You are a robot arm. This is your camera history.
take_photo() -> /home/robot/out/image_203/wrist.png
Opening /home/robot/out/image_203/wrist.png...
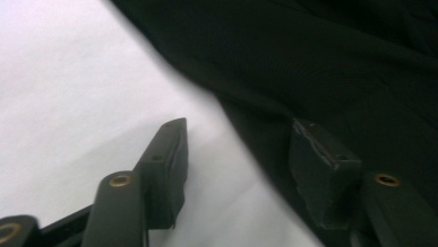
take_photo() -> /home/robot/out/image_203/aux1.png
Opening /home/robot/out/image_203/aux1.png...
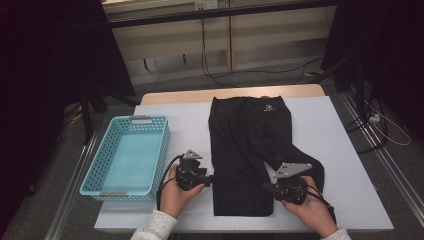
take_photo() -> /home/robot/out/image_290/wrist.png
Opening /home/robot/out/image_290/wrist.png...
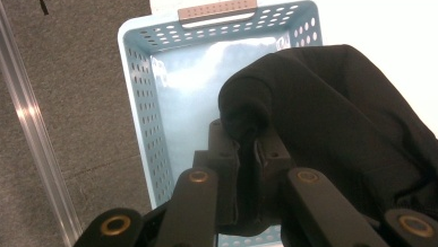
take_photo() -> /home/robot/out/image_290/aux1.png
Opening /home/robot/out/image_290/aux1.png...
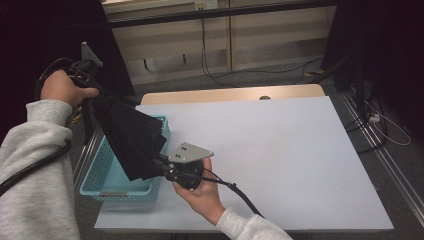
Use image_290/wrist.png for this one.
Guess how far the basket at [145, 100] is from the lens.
28.0 centimeters.

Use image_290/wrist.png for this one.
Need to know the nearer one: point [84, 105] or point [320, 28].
Point [320, 28].

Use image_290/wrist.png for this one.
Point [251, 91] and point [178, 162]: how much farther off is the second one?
24.3 centimeters.

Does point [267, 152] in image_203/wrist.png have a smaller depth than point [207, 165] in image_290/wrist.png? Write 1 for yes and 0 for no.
0

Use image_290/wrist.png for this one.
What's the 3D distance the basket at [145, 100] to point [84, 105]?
81.7 centimeters.

